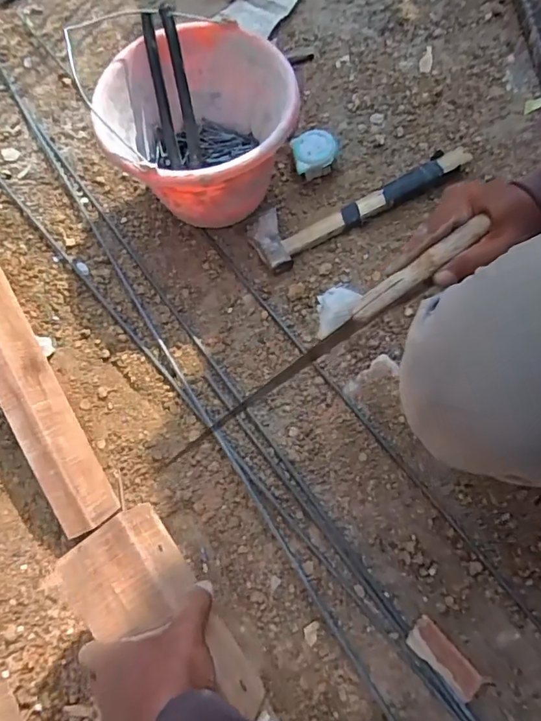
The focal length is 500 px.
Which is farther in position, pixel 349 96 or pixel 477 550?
pixel 349 96

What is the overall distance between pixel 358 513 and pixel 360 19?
2.606ft

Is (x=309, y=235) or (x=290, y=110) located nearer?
(x=290, y=110)

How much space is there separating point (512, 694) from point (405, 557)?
0.169 meters

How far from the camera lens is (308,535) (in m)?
0.594

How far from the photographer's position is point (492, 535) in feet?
1.878

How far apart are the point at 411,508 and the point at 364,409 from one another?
0.417ft

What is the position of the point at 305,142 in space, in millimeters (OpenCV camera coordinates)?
(50, -309, 714)

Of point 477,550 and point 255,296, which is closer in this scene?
point 477,550

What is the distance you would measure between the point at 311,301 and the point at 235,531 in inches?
12.13

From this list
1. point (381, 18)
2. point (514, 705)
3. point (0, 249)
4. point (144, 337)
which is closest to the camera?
point (514, 705)

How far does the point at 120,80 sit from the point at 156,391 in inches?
15.44

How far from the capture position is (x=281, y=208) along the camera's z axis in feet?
2.363

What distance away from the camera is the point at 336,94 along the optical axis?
2.595 feet

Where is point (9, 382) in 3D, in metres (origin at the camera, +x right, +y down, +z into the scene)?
(-0.292, 0.024, 0.564)

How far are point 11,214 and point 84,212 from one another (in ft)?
0.382

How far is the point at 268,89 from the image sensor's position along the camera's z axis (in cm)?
66.7

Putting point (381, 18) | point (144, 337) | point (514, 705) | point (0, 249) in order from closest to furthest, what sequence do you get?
1. point (514, 705)
2. point (144, 337)
3. point (0, 249)
4. point (381, 18)

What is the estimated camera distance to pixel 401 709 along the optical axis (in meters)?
0.528

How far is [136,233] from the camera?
2.409 feet

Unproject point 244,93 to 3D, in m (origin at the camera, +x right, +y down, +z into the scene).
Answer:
(-0.035, -0.365, 0.689)

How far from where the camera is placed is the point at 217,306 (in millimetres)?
689

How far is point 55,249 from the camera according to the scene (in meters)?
0.739
